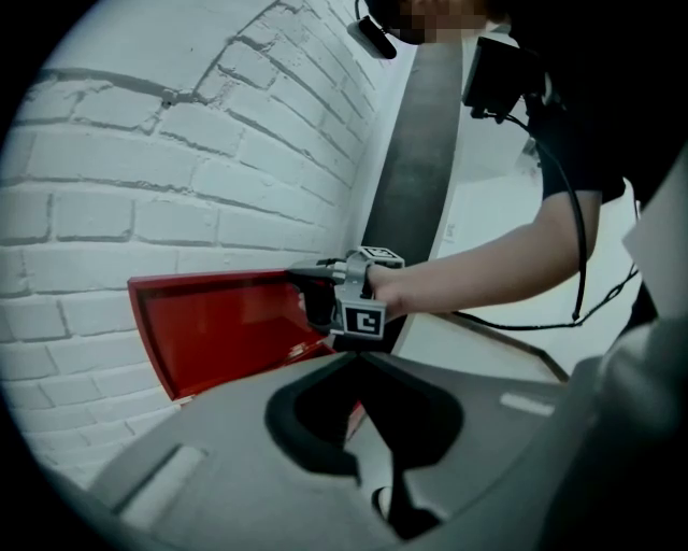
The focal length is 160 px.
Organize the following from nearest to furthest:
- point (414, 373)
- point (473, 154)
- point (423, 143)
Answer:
point (414, 373)
point (423, 143)
point (473, 154)

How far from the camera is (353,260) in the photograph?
0.246m

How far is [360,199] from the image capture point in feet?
1.416

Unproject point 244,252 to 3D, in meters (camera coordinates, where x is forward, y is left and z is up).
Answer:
(0.245, 0.171, 0.037)

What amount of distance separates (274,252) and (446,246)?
2.888m

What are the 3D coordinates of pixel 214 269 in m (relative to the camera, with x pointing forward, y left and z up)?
(0.211, 0.204, 0.007)

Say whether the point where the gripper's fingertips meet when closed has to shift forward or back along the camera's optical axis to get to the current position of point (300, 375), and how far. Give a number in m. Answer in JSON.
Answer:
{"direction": "back", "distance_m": 0.035}

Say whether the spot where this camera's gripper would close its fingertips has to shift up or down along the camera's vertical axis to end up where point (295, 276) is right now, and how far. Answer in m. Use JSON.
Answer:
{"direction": "up", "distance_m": 0.050}

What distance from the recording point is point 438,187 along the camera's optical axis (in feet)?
1.178

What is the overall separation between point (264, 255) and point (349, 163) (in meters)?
0.308

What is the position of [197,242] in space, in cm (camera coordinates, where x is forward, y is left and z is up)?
(17.8, 20.9, 4.4)

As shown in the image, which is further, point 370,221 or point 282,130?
point 370,221

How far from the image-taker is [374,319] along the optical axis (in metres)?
0.193

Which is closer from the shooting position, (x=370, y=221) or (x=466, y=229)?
(x=370, y=221)

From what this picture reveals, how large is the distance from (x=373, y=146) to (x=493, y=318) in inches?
124.01

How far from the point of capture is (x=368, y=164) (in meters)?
0.403

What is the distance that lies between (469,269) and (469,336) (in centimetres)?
295.0

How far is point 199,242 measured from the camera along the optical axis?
0.181 metres

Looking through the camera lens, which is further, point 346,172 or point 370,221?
point 370,221

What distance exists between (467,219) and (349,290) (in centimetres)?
304.7

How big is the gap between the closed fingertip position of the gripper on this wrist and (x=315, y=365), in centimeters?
3.5

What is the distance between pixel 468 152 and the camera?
183.1 centimetres

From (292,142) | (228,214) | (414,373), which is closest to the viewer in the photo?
(414,373)

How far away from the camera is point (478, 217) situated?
2.188m

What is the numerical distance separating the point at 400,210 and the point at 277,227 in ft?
1.044

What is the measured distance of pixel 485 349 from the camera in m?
2.031

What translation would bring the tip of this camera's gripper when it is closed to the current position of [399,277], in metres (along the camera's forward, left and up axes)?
(0.100, -0.062, 0.049)
